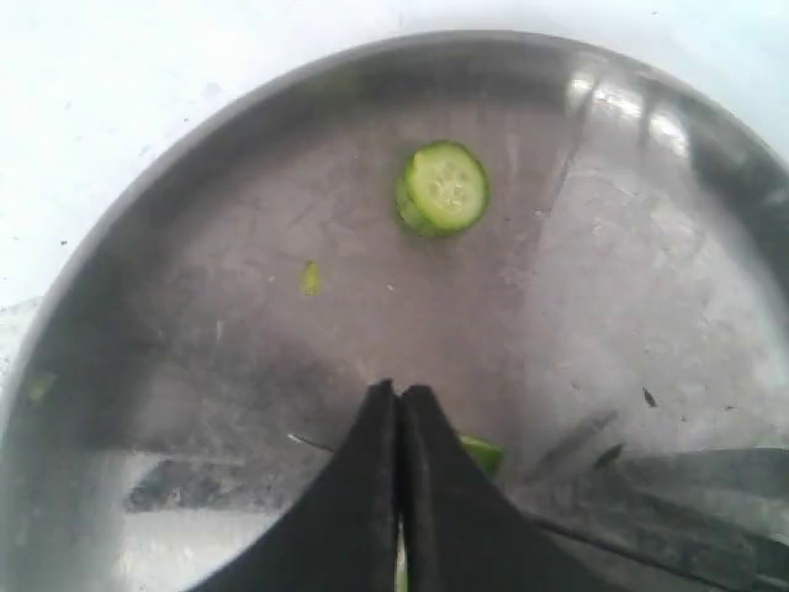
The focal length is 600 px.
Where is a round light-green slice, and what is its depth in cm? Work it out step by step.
Pixel: (443, 188)
Edges: (441, 142), (441, 236)
Size in the image = 236 - 142 = 94 px
Physical size: about 2.7 cm
Depth = focal length * physical size / size in the image = 600 * 2.7 / 94 = 17.2 cm
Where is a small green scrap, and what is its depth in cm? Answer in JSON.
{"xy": [311, 278], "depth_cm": 16.9}
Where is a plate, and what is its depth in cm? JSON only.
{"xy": [162, 247], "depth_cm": 15.6}
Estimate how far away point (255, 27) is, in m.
0.174
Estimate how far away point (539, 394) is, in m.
0.183
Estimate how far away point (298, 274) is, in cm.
16.9
